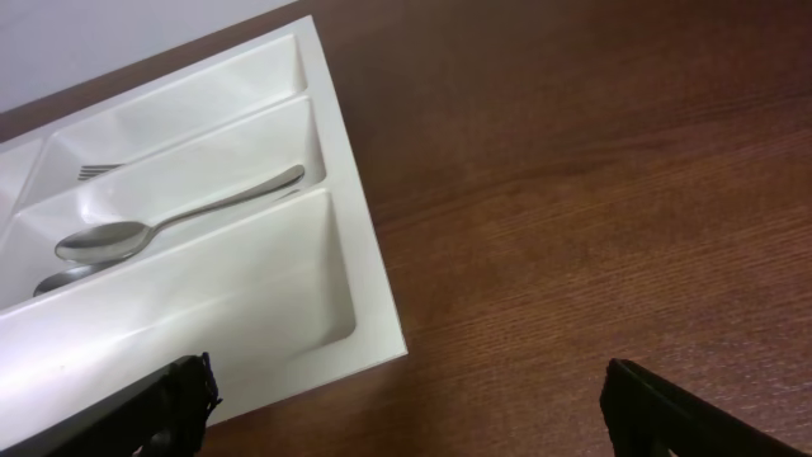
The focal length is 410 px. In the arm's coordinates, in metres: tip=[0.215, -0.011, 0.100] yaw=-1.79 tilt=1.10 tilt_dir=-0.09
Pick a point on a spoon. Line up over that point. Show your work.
Spoon: pixel (166, 222)
Going straight down, the gripper lands at: (465, 455)
Error right in the picture: about -0.220 m
Error up in the picture: about 0.167 m
Picture right, in the arm's axes = (cos(yaw), sin(yaw)) = (cos(-1.79), sin(-1.79)) = (-0.217, -0.976)
Picture up, in the arm's axes = (-sin(yaw), cos(yaw)) = (0.976, -0.217)
Move = error right * picture right + error up * picture up = -0.220 * (-0.217, -0.976) + 0.167 * (0.976, -0.217) = (0.211, 0.178) m
Goal = tip + move = (0.215, -0.011) + (0.211, 0.178) = (0.426, 0.167) m
Length of the move = sqrt(0.211^2 + 0.178^2) = 0.276 m
Lined up already (within 0.02 m)? 0.276 >= 0.02, so no
